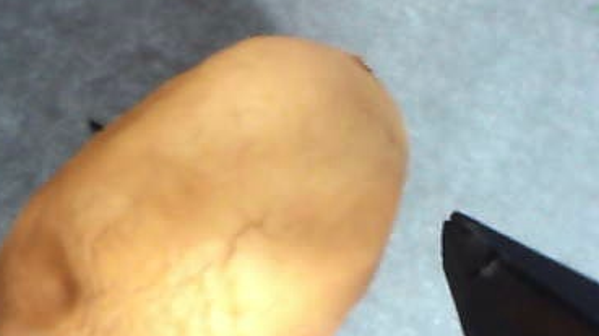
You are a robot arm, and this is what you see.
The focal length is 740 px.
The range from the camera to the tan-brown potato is 11.8 cm.
